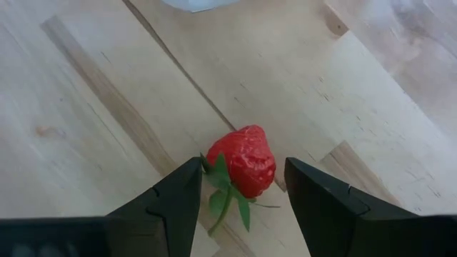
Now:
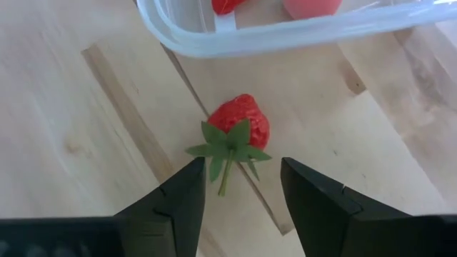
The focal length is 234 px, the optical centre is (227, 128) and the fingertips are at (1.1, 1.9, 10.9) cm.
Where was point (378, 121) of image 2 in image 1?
[364, 60]
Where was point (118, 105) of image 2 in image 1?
[90, 78]
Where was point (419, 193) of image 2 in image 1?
[416, 130]
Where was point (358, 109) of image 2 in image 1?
[343, 51]
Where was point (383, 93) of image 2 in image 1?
[366, 31]
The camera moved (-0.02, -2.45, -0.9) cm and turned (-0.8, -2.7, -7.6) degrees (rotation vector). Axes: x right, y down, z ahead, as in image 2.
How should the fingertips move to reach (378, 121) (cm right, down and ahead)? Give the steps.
In image 1: (364, 60)
Lens distortion: small
Without the rotation = (364, 60) rotated by (0.8, 2.7, 7.6) degrees = (388, 74)
Shift in y = 74 - 121 = -47 px
Pixels from centre = 74 - 128 = -54 px
Depth = (focal length × move down - pixels from centre × move ahead) / shift = (234 × (-2.45) - (-54) × (-0.9)) / (-47) = (-573.3 - 48.6) / (-47) = -621.9 / (-47) = 13.2 cm
Right of the camera = (x - centre x) × depth / focal length = (378 - 227) × 13.2 / 234 = 8.5 cm
Down from the camera = (y - centre y) × depth / focal length = (121 - 128) × 13.2 / 234 = -0.4 cm
Offset = (right, down, depth) - fingertips = (8.5, -0.4, 13.2) - (1.1, 1.9, 10.9) = (7.4, -2.3, 2.3) cm
Between the fingers? no
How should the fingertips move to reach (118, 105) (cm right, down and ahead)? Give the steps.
In image 1: (90, 78)
Lens distortion: small
Without the rotation = (90, 78) rotated by (0.8, 2.7, 7.6) degrees = (112, 59)
Shift in y = 59 - 105 = -46 px
Pixels from centre = 59 - 128 = -69 px
Depth = (focal length × move down - pixels from centre × move ahead) / shift = (234 × (-2.45) - (-69) × (-0.9)) / (-46) = (-573.3 - 62.1) / (-46) = -635.4 / (-46) = 13.8 cm
Right of the camera = (x - centre x) × depth / focal length = (118 - 227) × 13.8 / 234 = -6.4 cm
Down from the camera = (y - centre y) × depth / focal length = (105 - 128) × 13.8 / 234 = -1.4 cm
Offset = (right, down, depth) - fingertips = (-6.4, -1.4, 13.8) - (1.1, 1.9, 10.9) = (-7.5, -3.3, 2.9) cm
Between the fingers? no
